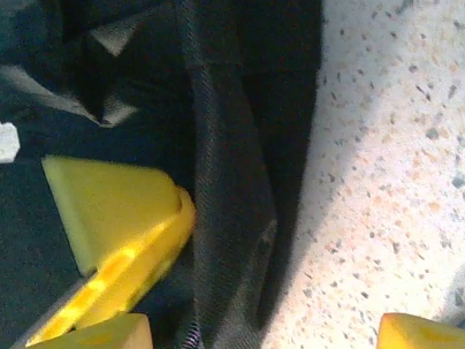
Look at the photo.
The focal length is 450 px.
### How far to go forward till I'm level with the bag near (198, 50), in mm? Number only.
61

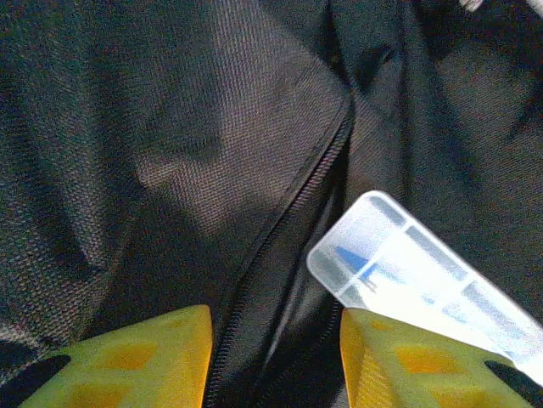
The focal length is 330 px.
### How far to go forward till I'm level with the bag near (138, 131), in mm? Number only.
30

